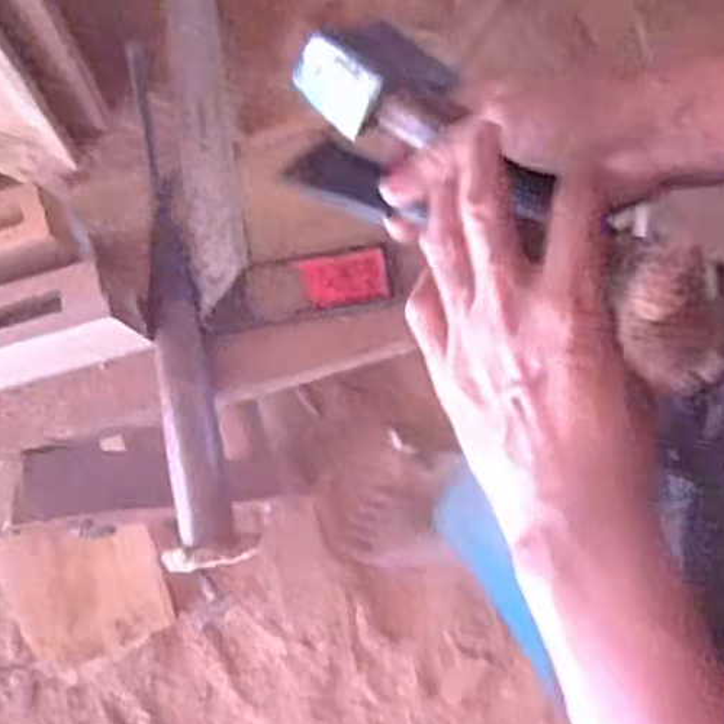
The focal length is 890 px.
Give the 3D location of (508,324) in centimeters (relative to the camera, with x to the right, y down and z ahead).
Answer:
(5.8, -1.6, 37.0)

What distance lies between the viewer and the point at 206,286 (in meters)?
0.57

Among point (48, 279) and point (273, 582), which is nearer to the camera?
point (48, 279)

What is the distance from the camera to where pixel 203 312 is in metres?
0.56

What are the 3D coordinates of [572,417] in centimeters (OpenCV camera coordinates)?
(8.0, 2.1, 35.8)

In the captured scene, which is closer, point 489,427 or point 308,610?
point 489,427

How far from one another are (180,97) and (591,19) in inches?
38.62

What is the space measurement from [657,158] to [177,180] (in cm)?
30.3

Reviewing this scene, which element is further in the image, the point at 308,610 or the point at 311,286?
the point at 308,610

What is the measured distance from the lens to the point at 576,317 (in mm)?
363

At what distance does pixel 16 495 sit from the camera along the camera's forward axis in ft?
1.86

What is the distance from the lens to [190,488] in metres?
0.54

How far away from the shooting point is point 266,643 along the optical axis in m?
1.26

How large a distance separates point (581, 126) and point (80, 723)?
1.13m

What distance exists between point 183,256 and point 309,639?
2.706 ft

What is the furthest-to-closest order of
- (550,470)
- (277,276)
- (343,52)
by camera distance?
1. (277,276)
2. (343,52)
3. (550,470)

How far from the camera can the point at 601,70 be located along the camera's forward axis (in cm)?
143.2

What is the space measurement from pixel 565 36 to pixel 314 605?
926 millimetres

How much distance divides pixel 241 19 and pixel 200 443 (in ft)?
3.06

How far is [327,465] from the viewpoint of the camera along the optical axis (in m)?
1.28

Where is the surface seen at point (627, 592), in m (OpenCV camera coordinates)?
(0.094, 0.082, 0.338)

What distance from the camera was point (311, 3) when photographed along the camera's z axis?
131.3 cm

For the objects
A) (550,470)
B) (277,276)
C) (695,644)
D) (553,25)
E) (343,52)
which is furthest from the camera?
(553,25)
